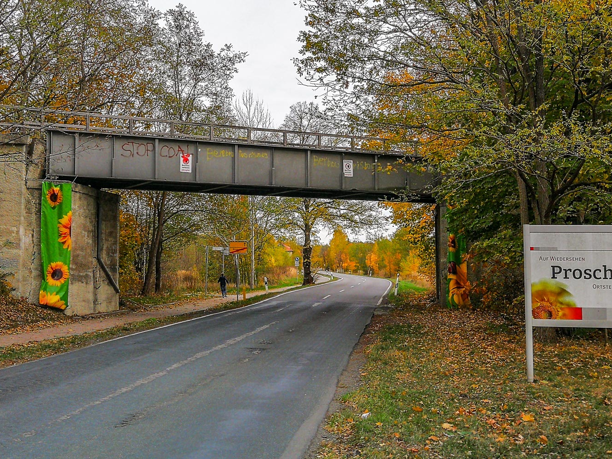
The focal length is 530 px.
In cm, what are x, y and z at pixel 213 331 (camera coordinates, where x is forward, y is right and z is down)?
(1549, -273, 300)

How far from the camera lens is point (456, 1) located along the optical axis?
1094cm

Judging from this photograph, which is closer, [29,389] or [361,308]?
[29,389]

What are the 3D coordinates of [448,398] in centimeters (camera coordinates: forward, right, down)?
(734, 198, 236)

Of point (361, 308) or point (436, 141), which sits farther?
point (361, 308)

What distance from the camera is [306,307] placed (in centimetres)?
2433

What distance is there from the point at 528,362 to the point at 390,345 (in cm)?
496

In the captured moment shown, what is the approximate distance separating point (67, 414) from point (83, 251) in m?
15.4

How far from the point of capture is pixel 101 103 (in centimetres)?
2595

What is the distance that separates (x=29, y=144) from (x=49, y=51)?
5733mm

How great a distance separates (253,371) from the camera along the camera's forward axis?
976cm

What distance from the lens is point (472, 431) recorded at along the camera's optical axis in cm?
580

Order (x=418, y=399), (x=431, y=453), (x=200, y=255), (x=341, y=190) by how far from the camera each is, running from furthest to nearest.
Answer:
(x=200, y=255)
(x=341, y=190)
(x=418, y=399)
(x=431, y=453)

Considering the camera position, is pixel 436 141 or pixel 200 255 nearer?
pixel 436 141

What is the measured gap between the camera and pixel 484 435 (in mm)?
5664

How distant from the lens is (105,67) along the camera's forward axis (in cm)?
2474

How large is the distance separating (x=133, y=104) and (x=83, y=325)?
14.2 meters

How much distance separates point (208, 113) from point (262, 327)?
1777 cm

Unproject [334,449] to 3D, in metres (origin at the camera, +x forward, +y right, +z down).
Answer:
(5.61, 0.30, 2.34)

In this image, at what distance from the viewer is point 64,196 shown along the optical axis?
1946 centimetres

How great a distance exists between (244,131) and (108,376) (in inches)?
1059

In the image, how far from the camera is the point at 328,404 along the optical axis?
749 cm

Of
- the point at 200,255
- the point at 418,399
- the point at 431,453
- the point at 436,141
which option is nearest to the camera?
the point at 431,453
